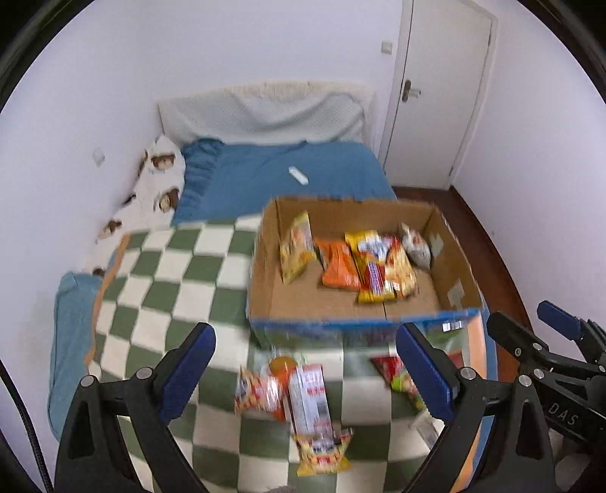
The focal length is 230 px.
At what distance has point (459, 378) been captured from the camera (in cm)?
6.0

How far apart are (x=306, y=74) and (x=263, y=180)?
840 millimetres

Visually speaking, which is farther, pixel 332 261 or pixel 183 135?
pixel 183 135

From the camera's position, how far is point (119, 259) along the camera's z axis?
46.5 centimetres

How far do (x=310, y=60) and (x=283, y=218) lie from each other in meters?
1.40

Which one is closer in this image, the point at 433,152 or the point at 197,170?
the point at 197,170

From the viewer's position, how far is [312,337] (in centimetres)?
30.2

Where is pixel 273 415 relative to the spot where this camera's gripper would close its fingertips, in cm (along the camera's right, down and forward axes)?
(-4.4, 19.2, 14.6)

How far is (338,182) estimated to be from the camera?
4.022 ft

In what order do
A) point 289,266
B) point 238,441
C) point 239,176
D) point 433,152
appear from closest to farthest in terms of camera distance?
point 238,441
point 289,266
point 239,176
point 433,152

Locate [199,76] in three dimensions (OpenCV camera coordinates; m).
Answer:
(-0.709, -1.221, 1.104)

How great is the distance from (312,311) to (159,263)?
34.6 cm

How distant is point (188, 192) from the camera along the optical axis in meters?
1.14

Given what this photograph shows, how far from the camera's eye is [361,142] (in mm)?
1579

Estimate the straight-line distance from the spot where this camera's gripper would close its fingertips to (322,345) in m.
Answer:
0.22

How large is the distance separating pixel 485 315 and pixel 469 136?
2.08 m

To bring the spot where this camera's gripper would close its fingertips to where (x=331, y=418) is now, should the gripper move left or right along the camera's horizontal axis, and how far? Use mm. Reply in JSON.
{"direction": "right", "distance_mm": 41}

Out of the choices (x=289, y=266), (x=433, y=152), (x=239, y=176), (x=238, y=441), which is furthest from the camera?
(x=433, y=152)

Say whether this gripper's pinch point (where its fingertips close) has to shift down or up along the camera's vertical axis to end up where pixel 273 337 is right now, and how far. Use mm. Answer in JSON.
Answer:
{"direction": "down", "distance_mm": 75}

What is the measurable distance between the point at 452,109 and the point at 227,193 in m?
1.92

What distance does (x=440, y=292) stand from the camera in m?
0.39

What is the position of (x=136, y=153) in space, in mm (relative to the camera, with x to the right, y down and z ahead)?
(-1041, -644, 1054)

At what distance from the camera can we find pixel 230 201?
111.3cm

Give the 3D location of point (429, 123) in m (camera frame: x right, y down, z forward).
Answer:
(1.052, -1.124, 1.521)

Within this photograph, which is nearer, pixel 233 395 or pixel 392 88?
pixel 233 395

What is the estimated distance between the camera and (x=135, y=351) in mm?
321

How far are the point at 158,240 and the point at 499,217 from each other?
7.420ft
